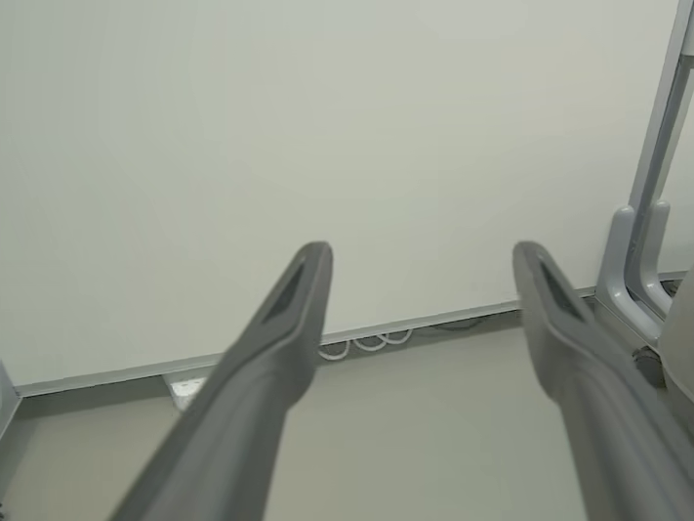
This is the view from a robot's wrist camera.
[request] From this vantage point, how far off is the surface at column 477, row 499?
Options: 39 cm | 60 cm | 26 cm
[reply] 60 cm
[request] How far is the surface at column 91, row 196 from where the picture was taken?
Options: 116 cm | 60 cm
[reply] 60 cm
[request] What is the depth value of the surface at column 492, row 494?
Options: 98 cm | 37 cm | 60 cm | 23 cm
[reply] 60 cm
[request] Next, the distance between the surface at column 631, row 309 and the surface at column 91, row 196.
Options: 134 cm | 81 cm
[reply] 81 cm
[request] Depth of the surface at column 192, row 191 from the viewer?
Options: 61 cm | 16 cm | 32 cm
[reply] 61 cm
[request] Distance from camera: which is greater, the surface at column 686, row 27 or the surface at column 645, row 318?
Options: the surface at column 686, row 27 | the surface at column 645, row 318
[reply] the surface at column 645, row 318
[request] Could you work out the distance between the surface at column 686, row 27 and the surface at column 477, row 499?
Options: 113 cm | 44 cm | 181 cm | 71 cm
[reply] 71 cm
